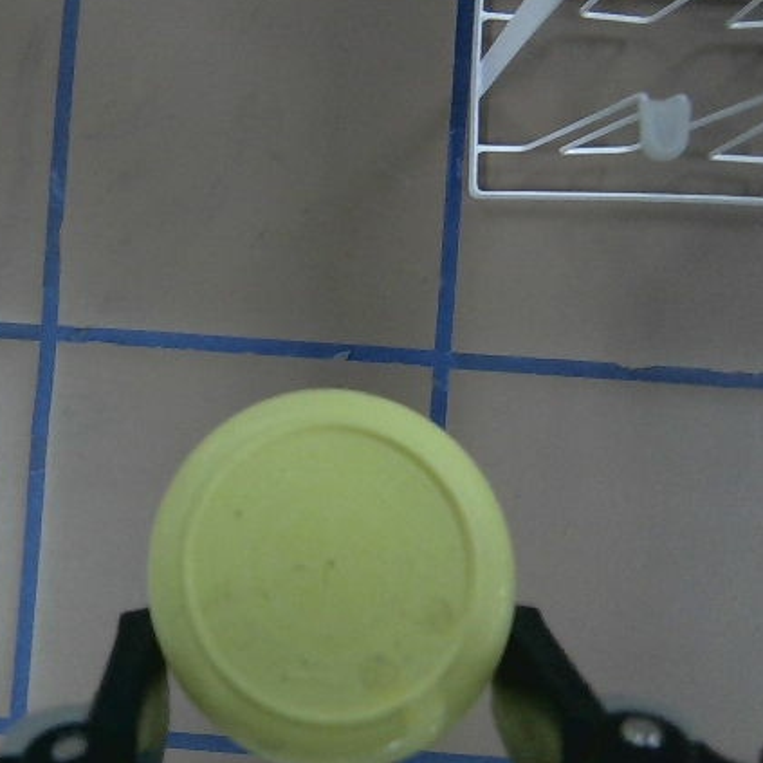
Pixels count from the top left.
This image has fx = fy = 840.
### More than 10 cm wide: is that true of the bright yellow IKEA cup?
no

